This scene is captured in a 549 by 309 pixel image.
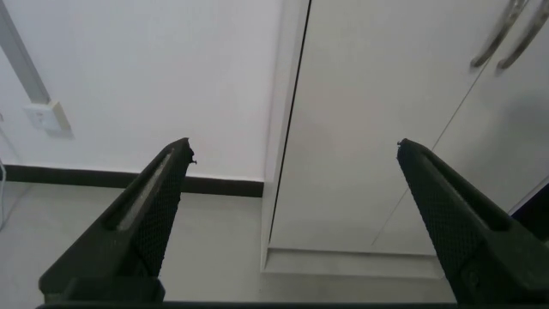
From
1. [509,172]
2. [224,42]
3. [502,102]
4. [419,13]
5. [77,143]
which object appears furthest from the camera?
[77,143]

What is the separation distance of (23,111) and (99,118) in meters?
0.16

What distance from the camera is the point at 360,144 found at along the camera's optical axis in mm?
403

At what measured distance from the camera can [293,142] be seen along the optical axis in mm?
393

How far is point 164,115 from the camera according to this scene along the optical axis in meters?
0.65

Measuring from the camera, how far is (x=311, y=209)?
19.74 inches

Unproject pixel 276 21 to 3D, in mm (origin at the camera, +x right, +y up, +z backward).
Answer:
(10, 258, -522)

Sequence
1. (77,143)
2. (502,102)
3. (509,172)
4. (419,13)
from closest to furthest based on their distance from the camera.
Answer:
(419,13) → (502,102) → (509,172) → (77,143)

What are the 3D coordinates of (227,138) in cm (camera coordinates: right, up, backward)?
(-10.8, 4.8, -69.1)

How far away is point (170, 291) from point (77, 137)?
17.08 inches

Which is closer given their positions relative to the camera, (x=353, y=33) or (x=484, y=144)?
(x=353, y=33)

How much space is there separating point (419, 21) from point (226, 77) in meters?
0.39

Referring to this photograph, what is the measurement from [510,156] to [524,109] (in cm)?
8.9

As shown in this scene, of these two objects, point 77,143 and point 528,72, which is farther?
point 77,143

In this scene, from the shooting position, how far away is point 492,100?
1.188 feet

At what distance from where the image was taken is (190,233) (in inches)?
28.37

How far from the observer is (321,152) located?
40.9 centimetres

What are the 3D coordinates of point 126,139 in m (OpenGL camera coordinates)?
(-0.359, 0.046, -0.687)

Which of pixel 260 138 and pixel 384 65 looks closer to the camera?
pixel 384 65

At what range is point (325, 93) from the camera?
13.63 inches

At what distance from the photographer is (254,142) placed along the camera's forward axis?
700mm

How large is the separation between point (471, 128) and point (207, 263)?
0.60 m

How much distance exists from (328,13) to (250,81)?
327mm
